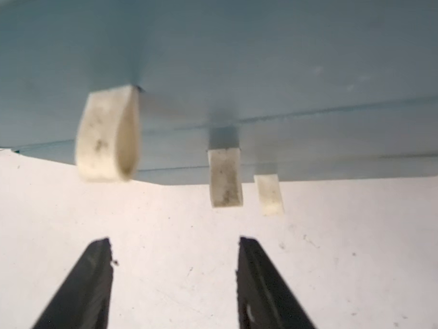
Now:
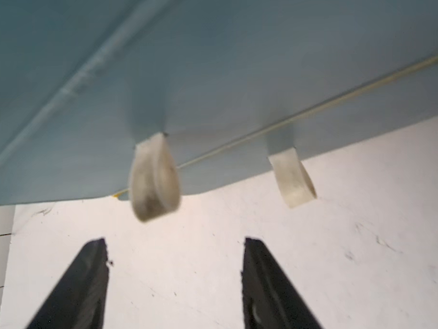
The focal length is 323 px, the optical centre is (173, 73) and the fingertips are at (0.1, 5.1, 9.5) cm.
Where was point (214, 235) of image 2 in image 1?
[169, 218]
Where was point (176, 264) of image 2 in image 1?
[124, 239]
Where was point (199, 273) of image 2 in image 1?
[148, 248]
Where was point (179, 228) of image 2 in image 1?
[134, 208]
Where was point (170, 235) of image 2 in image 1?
[122, 213]
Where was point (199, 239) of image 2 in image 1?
[154, 220]
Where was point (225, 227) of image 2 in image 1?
[182, 213]
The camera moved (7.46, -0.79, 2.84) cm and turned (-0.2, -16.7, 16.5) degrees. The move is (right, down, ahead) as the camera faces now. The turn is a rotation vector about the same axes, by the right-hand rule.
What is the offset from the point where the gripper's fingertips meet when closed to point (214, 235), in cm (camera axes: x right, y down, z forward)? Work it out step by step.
Same point in image 1: (169, 218)
Lens distortion: small
With the camera's turn undone = (169, 218) rotated by (0.2, 16.7, -16.5) degrees = (309, 206)
Disparity in x = 309 - 214 = 95 px
Pixels from centre = 309 - 173 = 136 px
Depth = (focal length * move right - pixels from centre * move ahead) / disparity = (323 * 7.46 - 136 * 2.84) / 95 = (2409.58 - 386.24) / 95 = 2023.34 / 95 = 21.3 cm
Right of the camera ~ 2.7 cm
Down from the camera ~ 9.9 cm
Offset = (right, down, depth) - fingertips = (2.7, 9.9, 21.3) - (0.1, 5.1, 9.5) = (2.6, 4.8, 11.8) cm
Between the fingers? no
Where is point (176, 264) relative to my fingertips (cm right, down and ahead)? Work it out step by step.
Same point in image 1: (124, 239)
Lens distortion: small
With the camera's turn undone = (124, 239) rotated by (0.2, 16.7, -16.5) degrees = (268, 234)
Disparity in x = 268 - 176 = 92 px
Pixels from centre = 268 - 173 = 95 px
Depth = (focal length * move right - pixels from centre * move ahead) / disparity = (323 * 7.46 - 95 * 2.84) / 92 = (2409.58 - 269.8) / 92 = 2139.78 / 92 = 23.3 cm
Right of the camera ~ 0.2 cm
Down from the camera ~ 12.9 cm
Offset = (right, down, depth) - fingertips = (0.2, 12.9, 23.3) - (0.1, 5.1, 9.5) = (0.1, 7.8, 13.8) cm
Between the fingers? no
